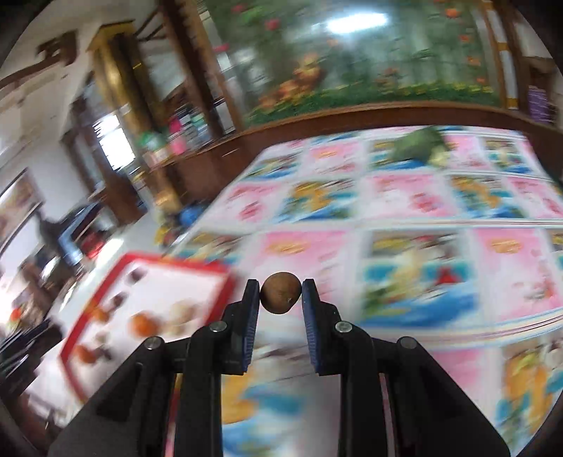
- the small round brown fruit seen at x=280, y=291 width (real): 2.2 centimeters
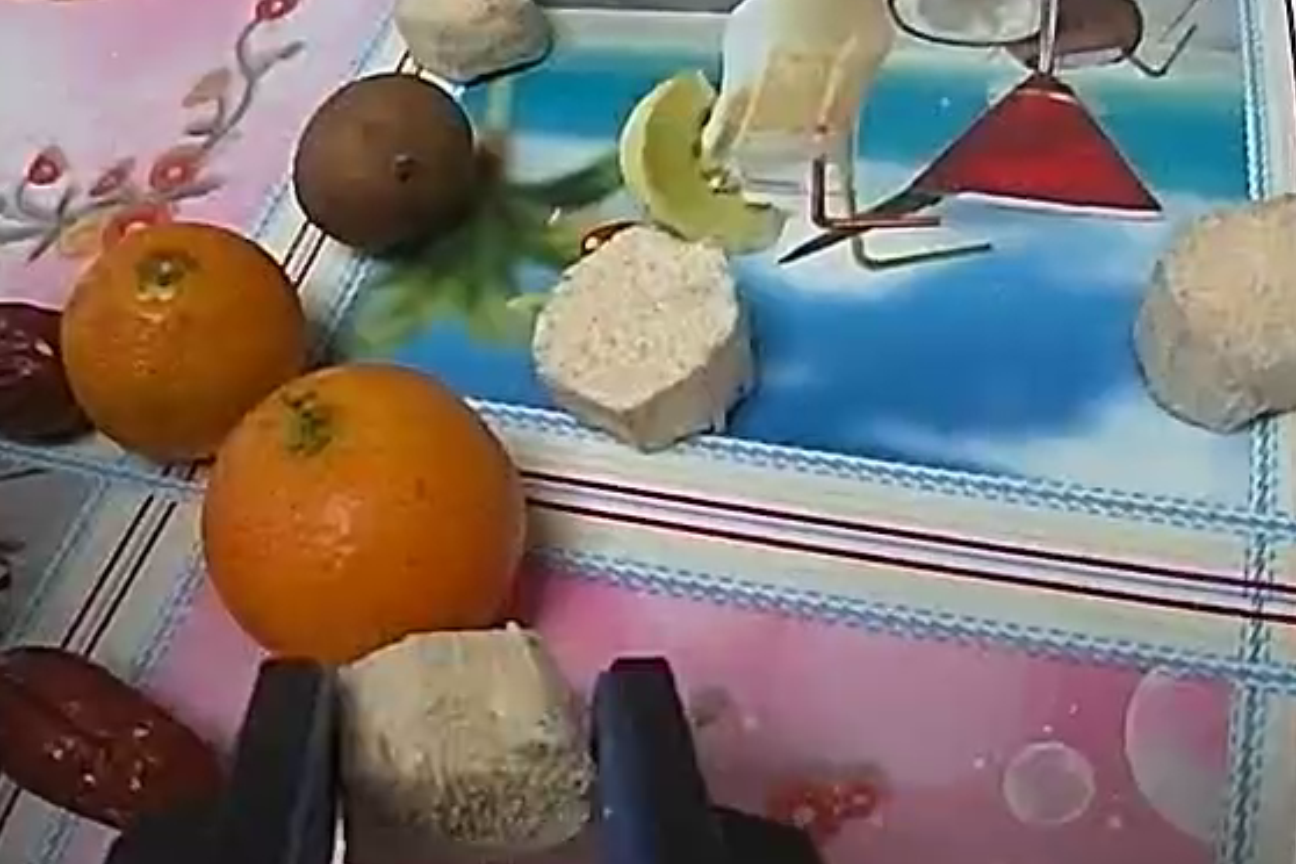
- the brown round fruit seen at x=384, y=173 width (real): 2.6 centimeters
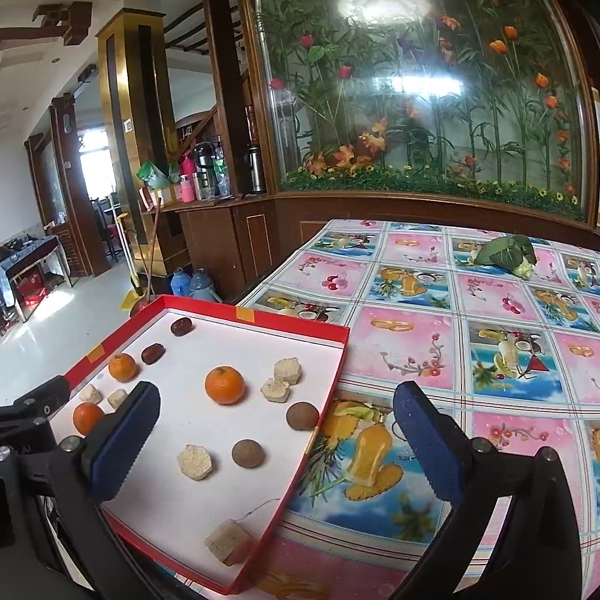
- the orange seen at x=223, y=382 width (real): 3.5 centimeters
